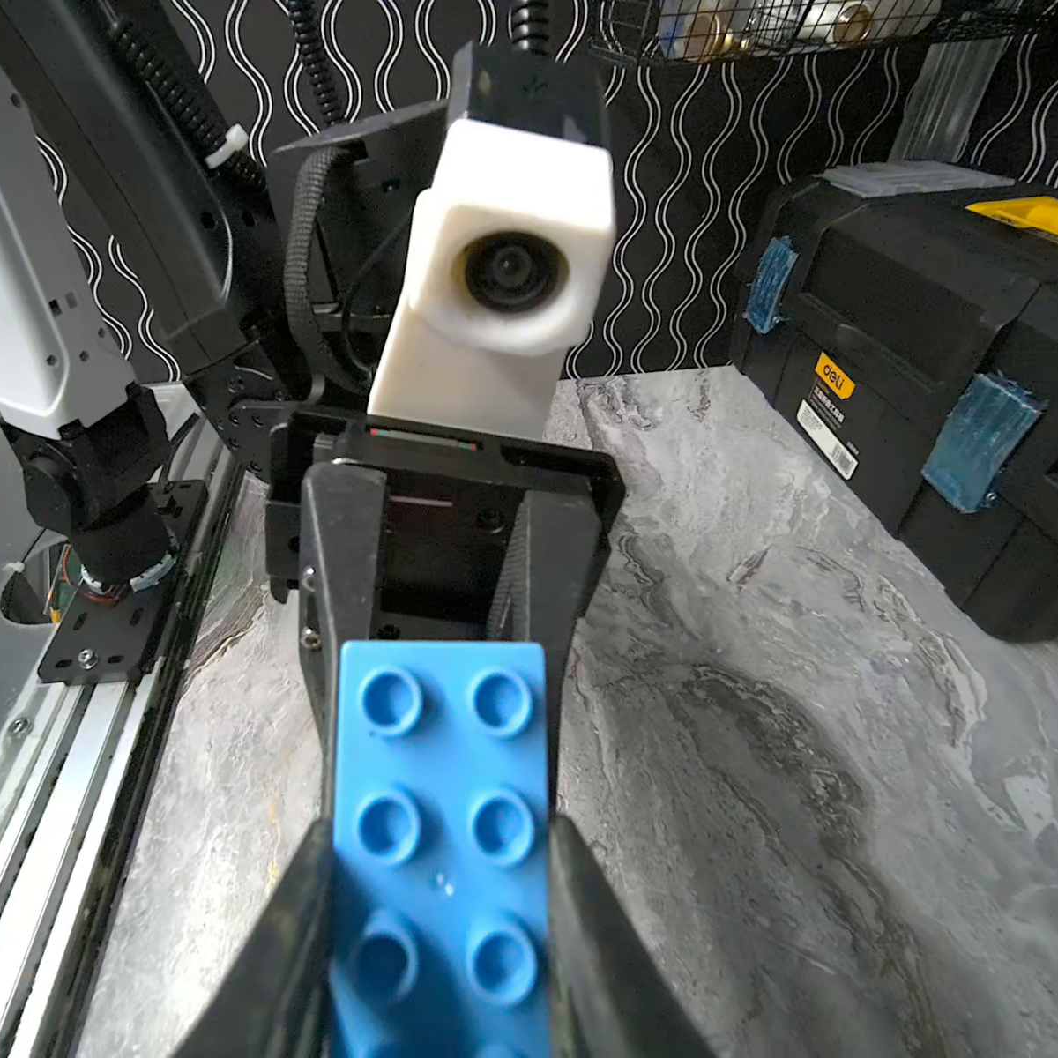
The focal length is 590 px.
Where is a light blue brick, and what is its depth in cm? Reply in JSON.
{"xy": [439, 835], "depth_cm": 8.3}
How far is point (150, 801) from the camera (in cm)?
34.4
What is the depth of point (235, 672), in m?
0.405
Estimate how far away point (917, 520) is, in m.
0.441
